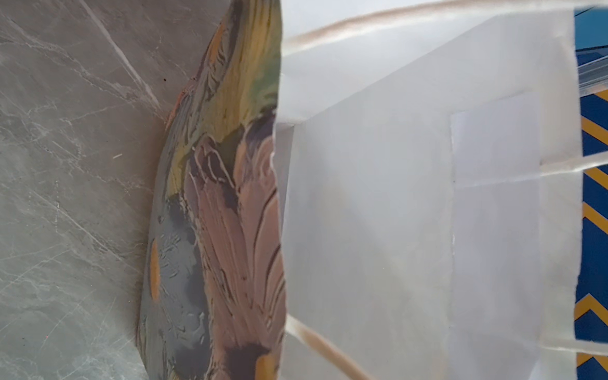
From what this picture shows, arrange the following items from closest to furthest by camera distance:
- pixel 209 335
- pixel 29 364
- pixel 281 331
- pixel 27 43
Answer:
1. pixel 281 331
2. pixel 209 335
3. pixel 29 364
4. pixel 27 43

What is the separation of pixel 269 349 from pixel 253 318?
10 millimetres

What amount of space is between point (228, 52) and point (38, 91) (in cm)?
25.6

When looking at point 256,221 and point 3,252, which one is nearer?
point 256,221

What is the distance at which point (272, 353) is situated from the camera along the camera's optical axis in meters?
0.09

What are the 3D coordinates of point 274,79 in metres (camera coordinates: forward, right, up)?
(0.088, -0.008, 0.025)

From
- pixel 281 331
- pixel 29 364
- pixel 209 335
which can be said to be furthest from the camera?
pixel 29 364

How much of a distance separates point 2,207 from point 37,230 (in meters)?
0.03

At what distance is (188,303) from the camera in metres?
0.14

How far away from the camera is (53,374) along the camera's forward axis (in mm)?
251

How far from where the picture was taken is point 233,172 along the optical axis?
0.337ft

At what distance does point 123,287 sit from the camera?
28.6 centimetres

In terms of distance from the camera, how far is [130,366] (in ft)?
0.92

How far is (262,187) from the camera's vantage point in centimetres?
9.1

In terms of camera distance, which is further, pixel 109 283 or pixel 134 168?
pixel 134 168

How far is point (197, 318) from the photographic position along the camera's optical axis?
13.1 cm

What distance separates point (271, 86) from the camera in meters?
0.09

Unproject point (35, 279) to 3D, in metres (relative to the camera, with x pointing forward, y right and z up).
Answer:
(0.253, -0.215, -0.067)

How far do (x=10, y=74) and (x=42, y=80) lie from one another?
0.02m

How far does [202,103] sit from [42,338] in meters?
0.25

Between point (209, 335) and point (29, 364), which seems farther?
point (29, 364)

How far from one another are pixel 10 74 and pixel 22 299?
169 millimetres

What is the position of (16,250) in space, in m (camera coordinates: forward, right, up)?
(0.249, -0.227, -0.045)
